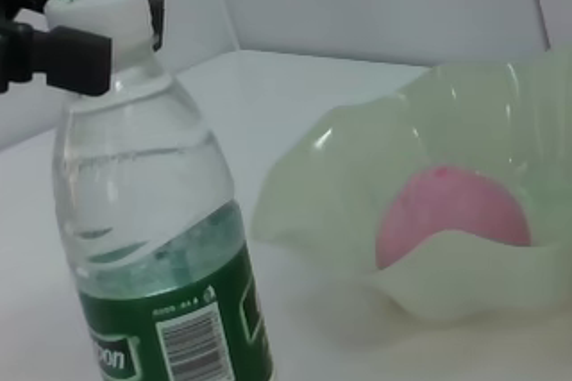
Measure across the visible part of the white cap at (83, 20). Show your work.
Physical size ≈ 3.1 cm
Edge pixels: (47, 20), (151, 20)
Size in pixels = 151 − 47 = 104 px
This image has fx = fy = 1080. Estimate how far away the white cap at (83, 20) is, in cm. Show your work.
Distance from the camera = focal length × physical size / size in pixels = 1080 × 3.1 / 104 = 32.2 cm
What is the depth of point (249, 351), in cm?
37.5
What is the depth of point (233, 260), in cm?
37.1
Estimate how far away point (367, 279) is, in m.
0.421
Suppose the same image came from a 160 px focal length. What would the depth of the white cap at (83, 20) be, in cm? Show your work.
Distance from the camera = focal length × physical size / size in pixels = 160 × 3.1 / 104 = 4.8 cm
